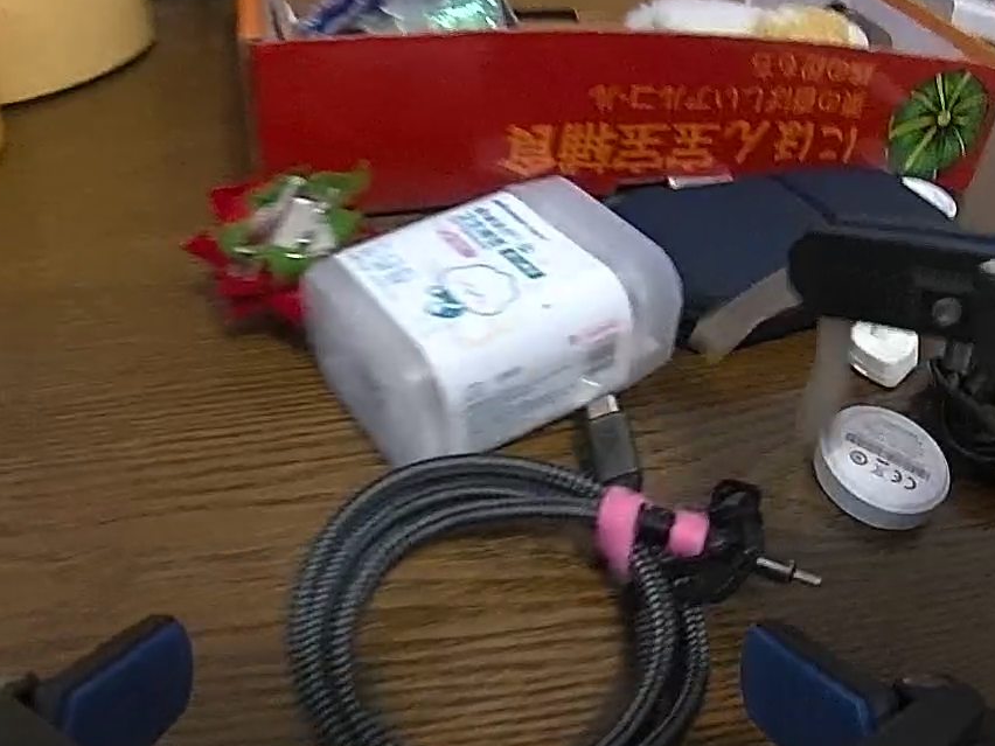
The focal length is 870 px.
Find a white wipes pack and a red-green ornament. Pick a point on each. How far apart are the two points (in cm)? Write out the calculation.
White wipes pack: at (492, 314), depth ≈ 20.5 cm
Red-green ornament: at (282, 232), depth ≈ 24.9 cm
Difference in the image plane ≈ 6.8 cm
Depth difference = 24.9 − 20.5 = 4.4 cm
Total distance = √(difference in the image plane² + depth difference²) = √(6.8² + 4.4²) = 8.1 cm
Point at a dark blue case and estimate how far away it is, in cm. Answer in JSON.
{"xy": [749, 244], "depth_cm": 26.4}
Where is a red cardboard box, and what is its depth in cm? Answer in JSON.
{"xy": [620, 127], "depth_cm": 30.4}
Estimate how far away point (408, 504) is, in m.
0.20
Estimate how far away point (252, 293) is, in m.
0.24
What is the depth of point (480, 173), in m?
0.31
